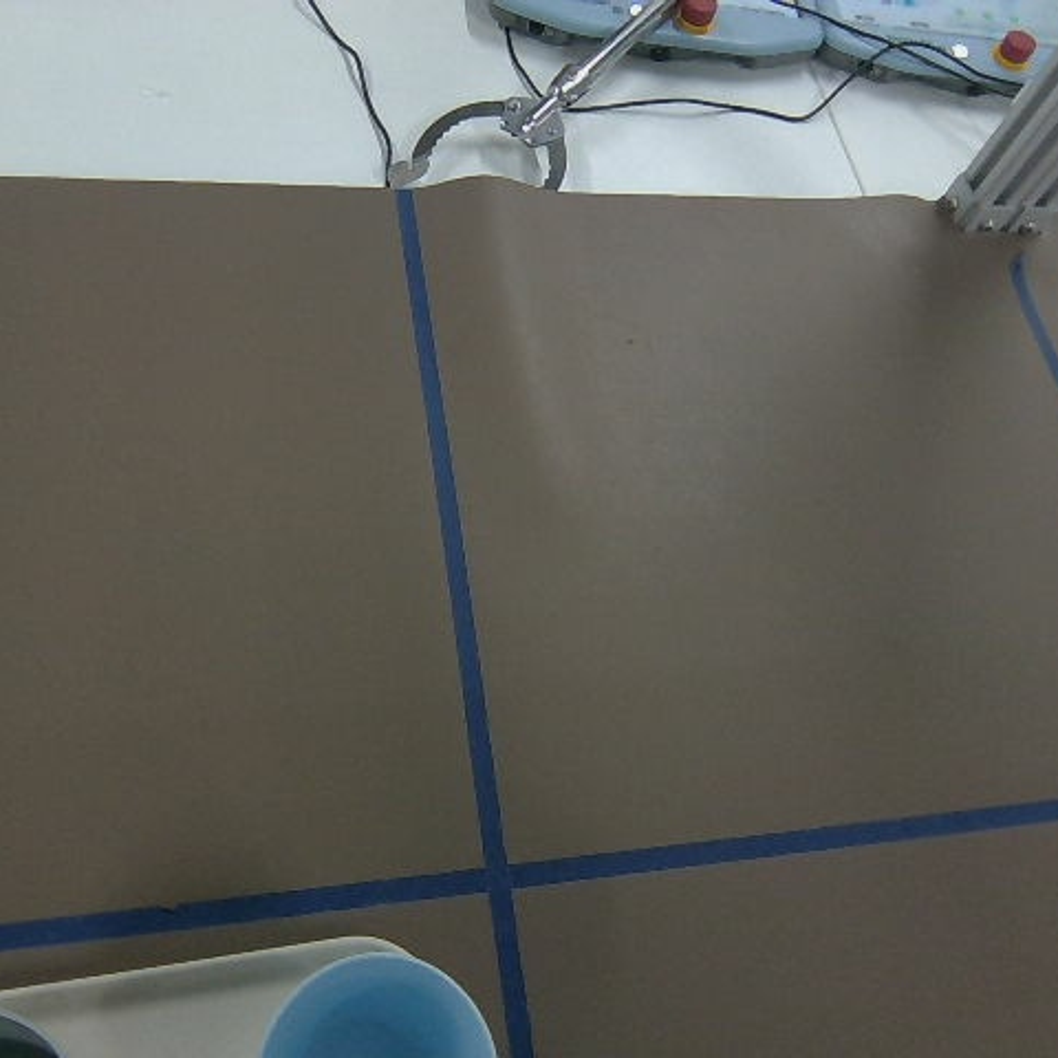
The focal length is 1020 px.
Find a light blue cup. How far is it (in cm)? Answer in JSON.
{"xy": [382, 1003], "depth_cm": 36.8}
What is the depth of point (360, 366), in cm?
54.7
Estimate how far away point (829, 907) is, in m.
0.45
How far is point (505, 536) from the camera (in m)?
0.51
